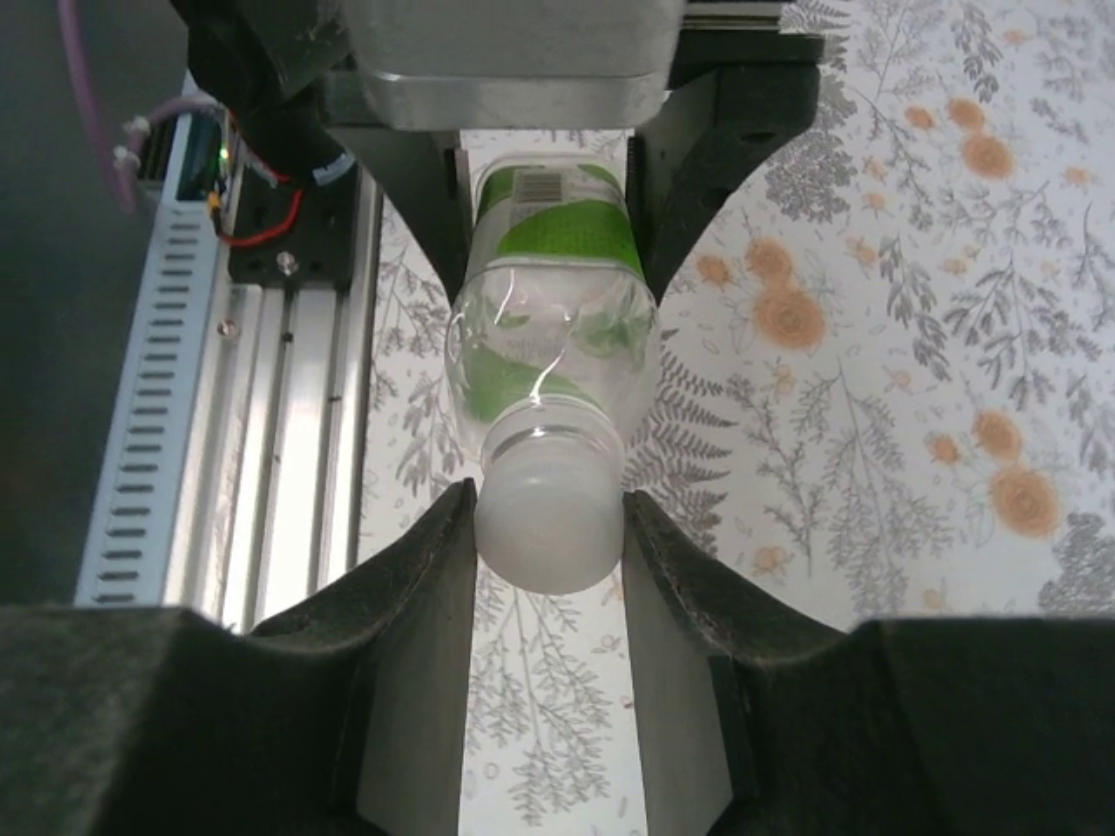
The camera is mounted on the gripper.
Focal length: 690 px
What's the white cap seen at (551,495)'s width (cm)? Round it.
3 cm.
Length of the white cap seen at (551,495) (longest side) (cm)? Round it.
4 cm.
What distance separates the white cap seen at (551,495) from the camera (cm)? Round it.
14 cm.
